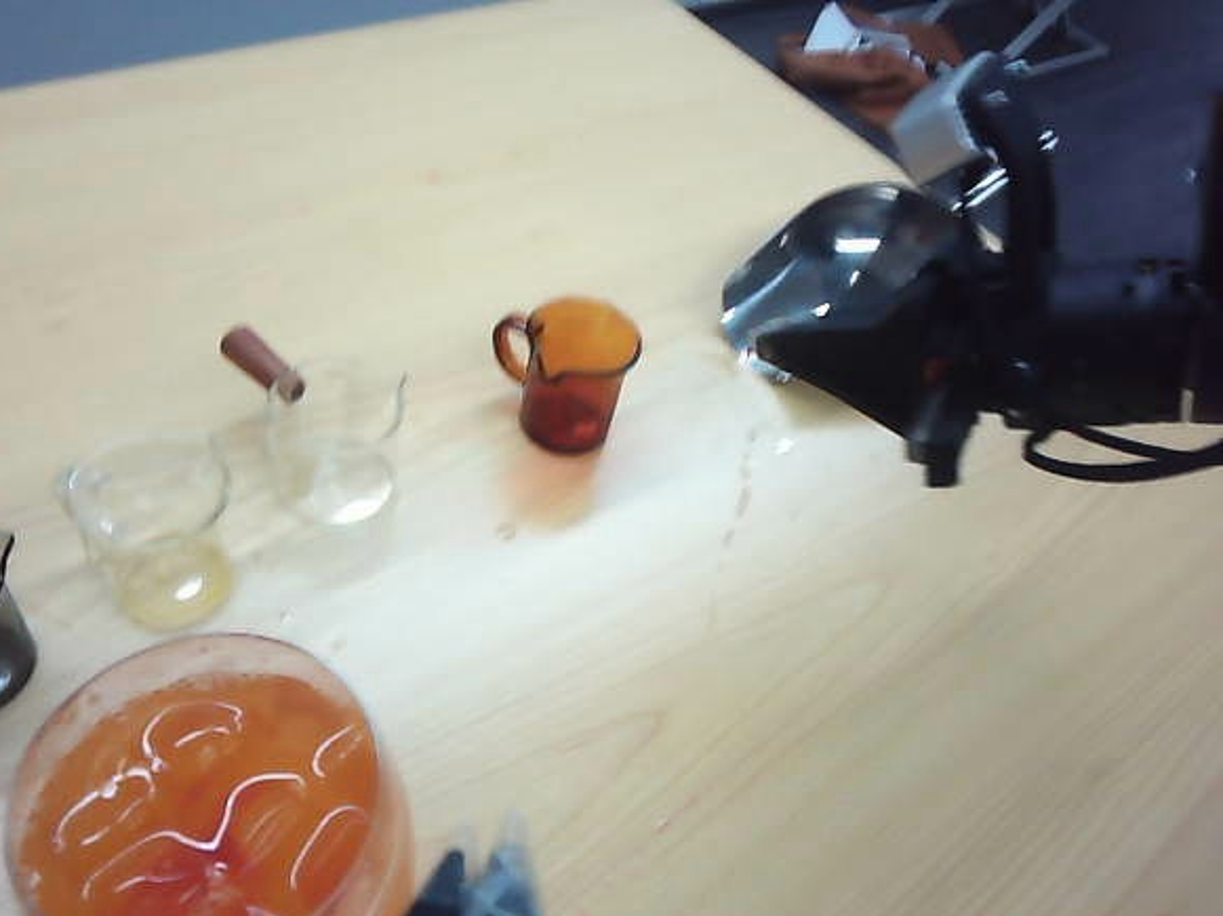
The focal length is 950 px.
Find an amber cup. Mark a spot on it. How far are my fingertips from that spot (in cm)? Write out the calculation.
Where the fingertips would meet: at (473, 891), depth ≈ 9.5 cm
Amber cup: at (584, 342), depth ≈ 48.7 cm
Ahead = object depth - fingertip depth = 48.7 - 9.5 = 39.2 cm
Right of the fingertips ≈ 1.8 cm
Down from the fingertips ≈ -12.3 cm
Distance = sqrt(ahead^2 + right^2 + down^2) = sqrt(39.2^2 + 1.8^2 + (-12.3)^2) = 41.1 cm
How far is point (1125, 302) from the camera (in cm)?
32.4
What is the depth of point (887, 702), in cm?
44.1
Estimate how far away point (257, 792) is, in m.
0.195
